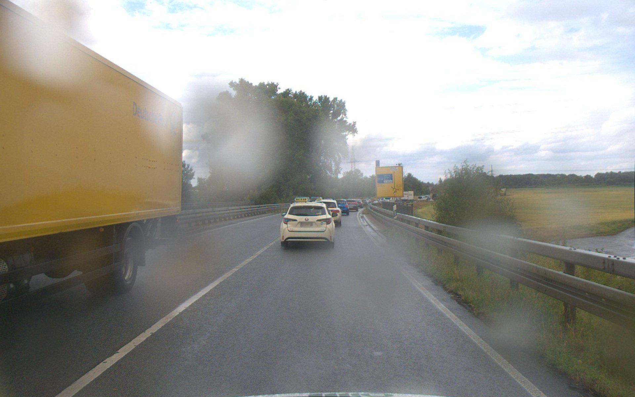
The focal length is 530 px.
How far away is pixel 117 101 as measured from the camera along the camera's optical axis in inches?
306

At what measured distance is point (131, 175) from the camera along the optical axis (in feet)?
27.3

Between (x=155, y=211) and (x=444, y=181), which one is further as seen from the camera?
(x=444, y=181)

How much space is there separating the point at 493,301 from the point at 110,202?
220 inches

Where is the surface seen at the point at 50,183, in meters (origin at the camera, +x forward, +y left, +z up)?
(5.92, 3.02, 0.13)

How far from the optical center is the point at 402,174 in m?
80.0

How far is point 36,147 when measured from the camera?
556 centimetres

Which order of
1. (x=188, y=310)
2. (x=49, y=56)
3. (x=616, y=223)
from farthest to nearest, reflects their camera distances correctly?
(x=616, y=223) → (x=188, y=310) → (x=49, y=56)

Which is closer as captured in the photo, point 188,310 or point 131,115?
point 188,310

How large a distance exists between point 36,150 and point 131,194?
285cm

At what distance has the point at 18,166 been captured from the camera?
17.4 ft

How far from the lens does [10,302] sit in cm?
550

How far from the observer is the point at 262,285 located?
31.5 ft

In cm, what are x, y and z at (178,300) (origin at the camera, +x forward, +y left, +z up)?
(815, 220, -153)

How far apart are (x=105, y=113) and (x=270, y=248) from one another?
10.1 metres

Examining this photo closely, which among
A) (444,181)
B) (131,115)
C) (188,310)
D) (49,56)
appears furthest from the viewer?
(444,181)

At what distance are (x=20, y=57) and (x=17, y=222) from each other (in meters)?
1.55

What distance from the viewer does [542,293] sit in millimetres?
7125

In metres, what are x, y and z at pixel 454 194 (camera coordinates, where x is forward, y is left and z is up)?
(20.34, -5.00, 0.04)

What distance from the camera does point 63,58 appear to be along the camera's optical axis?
20.2 ft

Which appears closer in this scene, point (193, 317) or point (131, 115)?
point (193, 317)

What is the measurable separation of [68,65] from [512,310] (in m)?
6.17

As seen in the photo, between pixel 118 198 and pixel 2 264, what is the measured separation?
2668 mm
